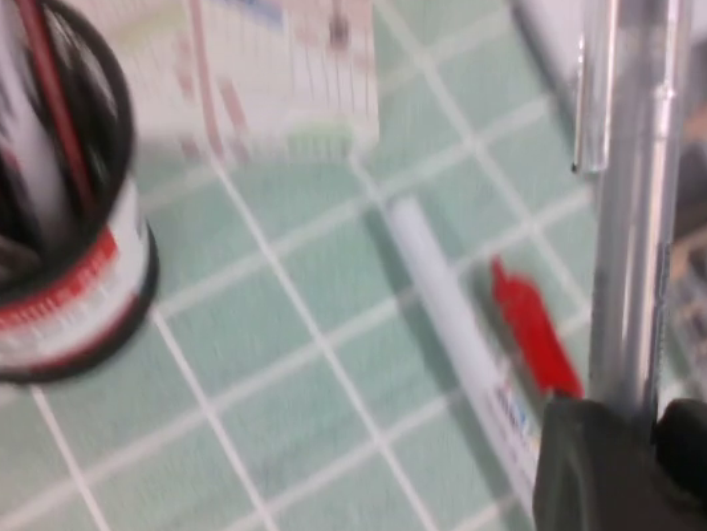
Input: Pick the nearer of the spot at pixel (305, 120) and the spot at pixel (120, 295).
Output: the spot at pixel (120, 295)
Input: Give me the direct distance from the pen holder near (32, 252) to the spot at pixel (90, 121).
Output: approx. 4.2 centimetres
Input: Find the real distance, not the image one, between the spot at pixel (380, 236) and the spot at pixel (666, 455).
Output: approx. 21.5 centimetres
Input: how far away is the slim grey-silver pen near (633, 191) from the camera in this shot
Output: approx. 10.6 centimetres
